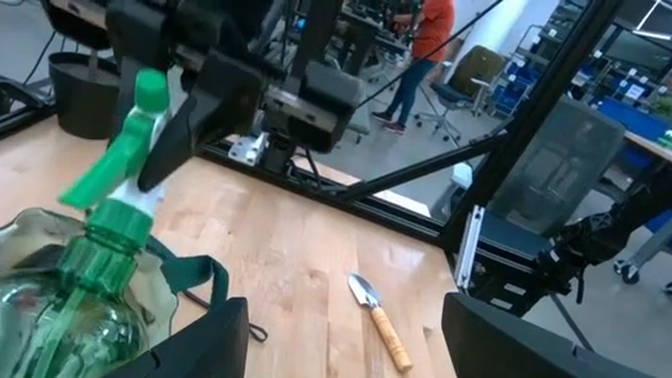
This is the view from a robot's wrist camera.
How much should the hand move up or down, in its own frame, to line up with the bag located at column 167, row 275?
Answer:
You'd move 63 mm down.
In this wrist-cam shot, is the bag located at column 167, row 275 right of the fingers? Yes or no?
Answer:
no
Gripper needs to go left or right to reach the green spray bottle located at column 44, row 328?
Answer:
Easy: left.
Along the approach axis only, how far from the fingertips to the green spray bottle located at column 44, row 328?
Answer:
44 mm ahead.
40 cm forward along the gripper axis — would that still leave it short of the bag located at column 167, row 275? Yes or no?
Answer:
no
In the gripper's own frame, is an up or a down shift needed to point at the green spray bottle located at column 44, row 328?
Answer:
You'd move down.
